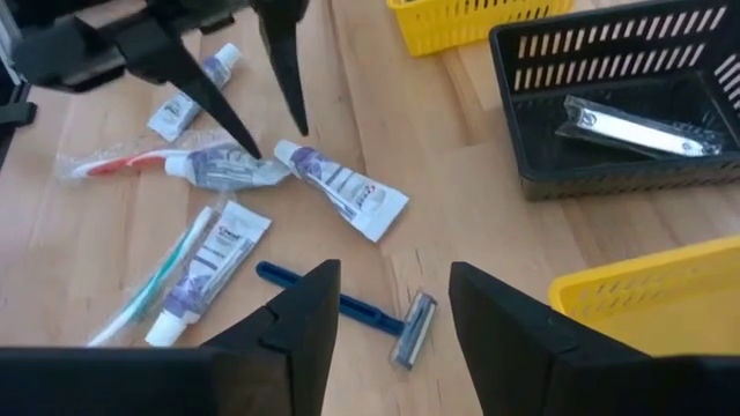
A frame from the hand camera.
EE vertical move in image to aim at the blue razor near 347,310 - Down.
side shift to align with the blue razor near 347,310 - 22 millimeters to the left.
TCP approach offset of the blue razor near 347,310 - 90 millimeters.
